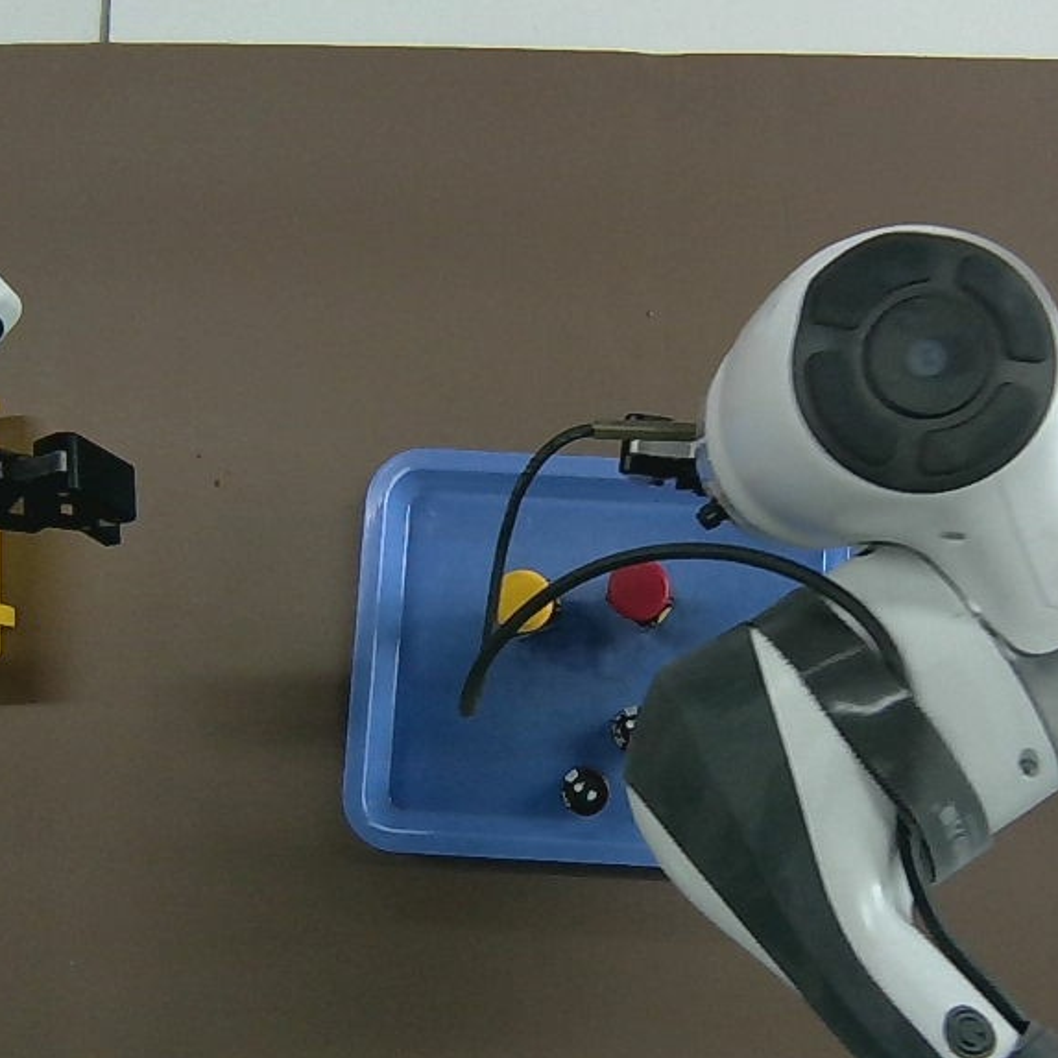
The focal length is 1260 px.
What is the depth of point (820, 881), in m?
0.360
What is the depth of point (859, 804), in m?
0.350
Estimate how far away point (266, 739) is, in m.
0.846
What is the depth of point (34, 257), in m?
0.881
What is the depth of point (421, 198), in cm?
88.9
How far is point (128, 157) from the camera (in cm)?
88.6
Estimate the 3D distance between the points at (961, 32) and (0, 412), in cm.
72.2
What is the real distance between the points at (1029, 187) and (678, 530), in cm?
34.8
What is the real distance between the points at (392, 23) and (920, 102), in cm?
38.0
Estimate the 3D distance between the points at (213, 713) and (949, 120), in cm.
65.4
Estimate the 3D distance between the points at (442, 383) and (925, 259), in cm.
59.5
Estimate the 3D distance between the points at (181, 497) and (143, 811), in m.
0.213
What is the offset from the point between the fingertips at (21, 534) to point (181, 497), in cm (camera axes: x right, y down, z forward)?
0.4, -3.5, 22.0
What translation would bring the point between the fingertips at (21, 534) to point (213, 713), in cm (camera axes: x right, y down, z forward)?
3.2, 11.1, 20.0
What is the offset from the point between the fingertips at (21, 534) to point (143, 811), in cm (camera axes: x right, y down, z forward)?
-1.2, 17.6, 19.3
